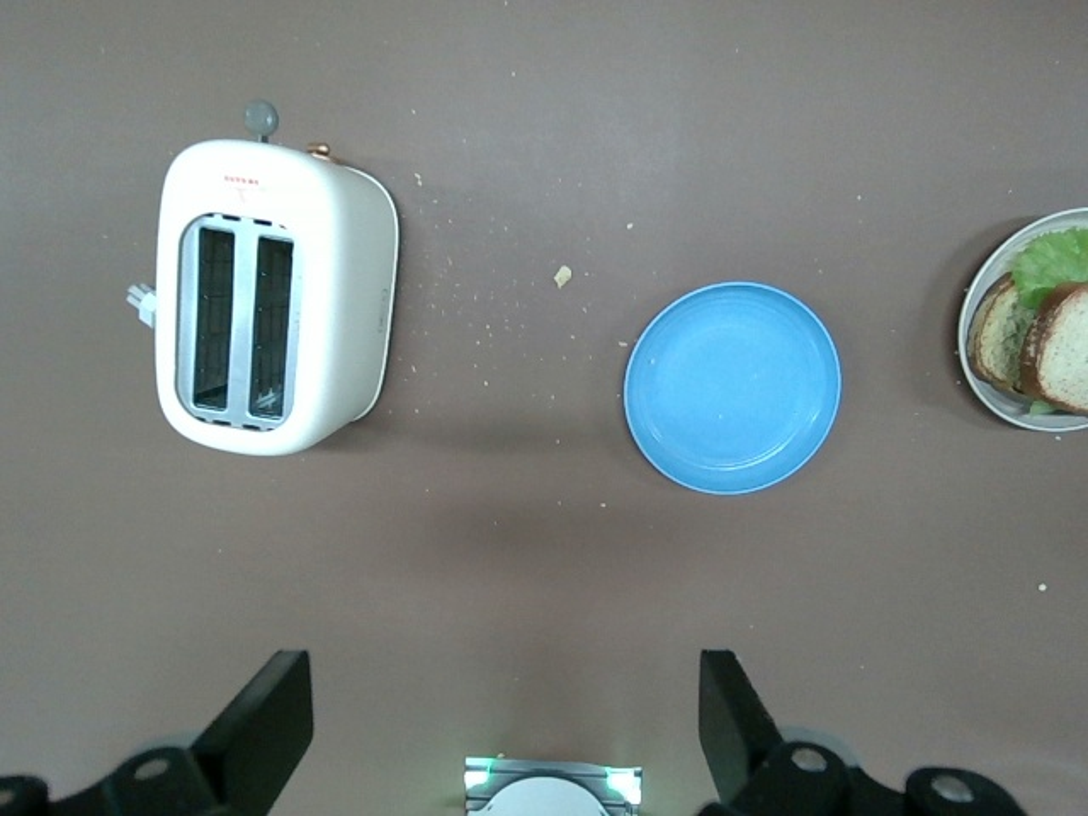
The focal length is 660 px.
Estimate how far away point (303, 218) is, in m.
0.444
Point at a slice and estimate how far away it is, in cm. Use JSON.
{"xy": [1056, 347], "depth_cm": 53.1}
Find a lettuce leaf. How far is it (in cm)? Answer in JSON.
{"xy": [1056, 259], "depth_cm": 56.8}
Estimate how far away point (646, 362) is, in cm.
61.2
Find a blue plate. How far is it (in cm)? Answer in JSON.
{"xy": [735, 378], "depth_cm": 61.7}
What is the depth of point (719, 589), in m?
0.671
